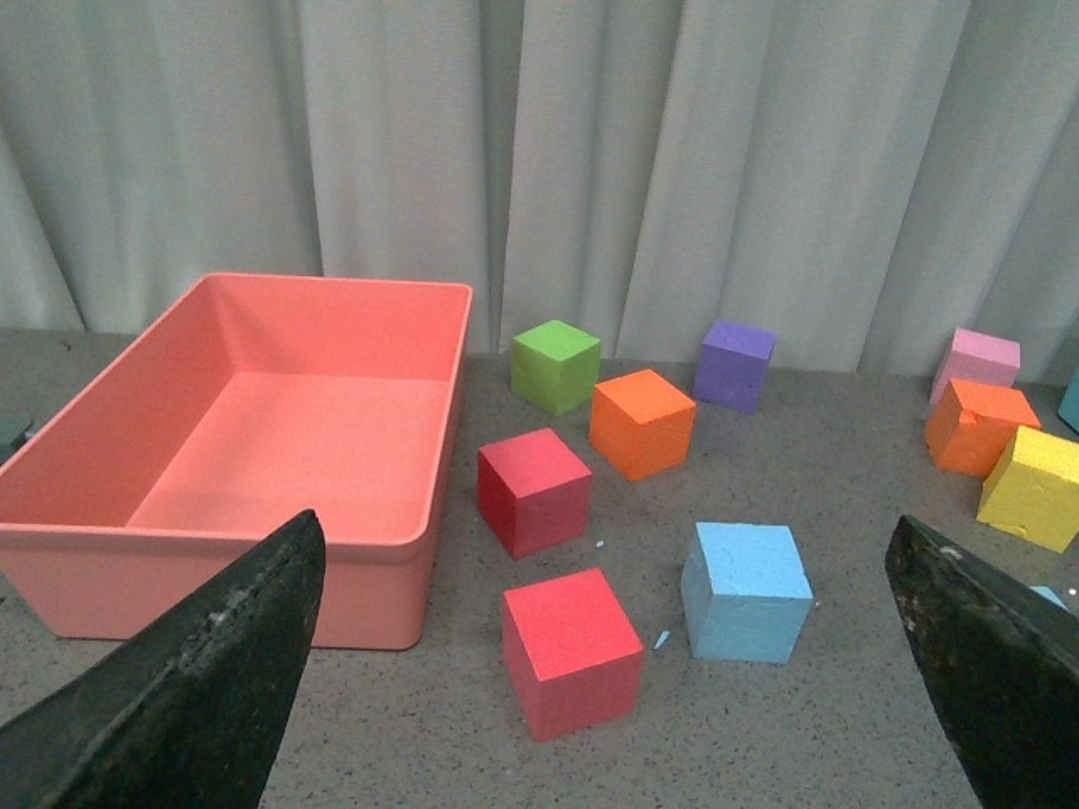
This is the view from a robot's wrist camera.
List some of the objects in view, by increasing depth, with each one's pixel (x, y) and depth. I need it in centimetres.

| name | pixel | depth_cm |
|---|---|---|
| pink cube | [574, 658] | 34.7 |
| light blue cube | [747, 595] | 38.5 |
| pink cube | [533, 491] | 45.3 |
| yellow cube | [1030, 492] | 51.4 |
| orange cube | [639, 422] | 53.3 |
| orange cube | [971, 423] | 57.4 |
| green cube | [555, 364] | 61.7 |
| pink plastic bin | [255, 401] | 62.9 |
| purple cube | [734, 358] | 64.0 |
| pink cube | [980, 358] | 64.9 |
| light blue cube | [1068, 412] | 68.6 |

